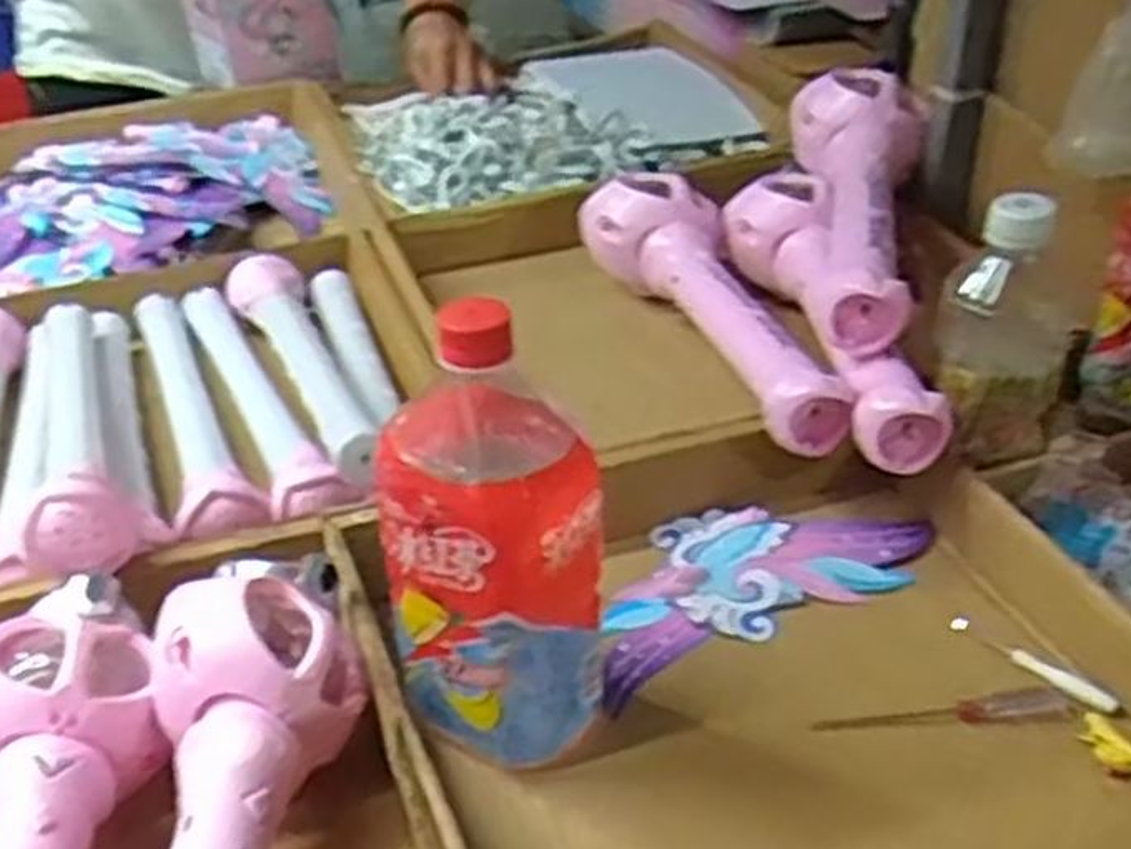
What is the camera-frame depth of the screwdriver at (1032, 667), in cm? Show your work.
Edge pixels: (954, 618), (1124, 715)
Actual size across the line of sight: about 9.9 cm
Size in pixels = sqrt((1124 - 954)^2 + (715 - 618)^2) = 196 px
Focal length: about 1220 px
Distance = focal length * actual size / size in pixels = 1220 * 9.9 / 196 = 61.6 cm
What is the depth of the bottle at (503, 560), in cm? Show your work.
Edge pixels: (491, 298), (491, 763)
Actual size across the line of sight: about 20.5 cm
Size in pixels = 763 - 298 = 465 px
Distance = focal length * actual size / size in pixels = 1220 * 20.5 / 465 = 53.8 cm
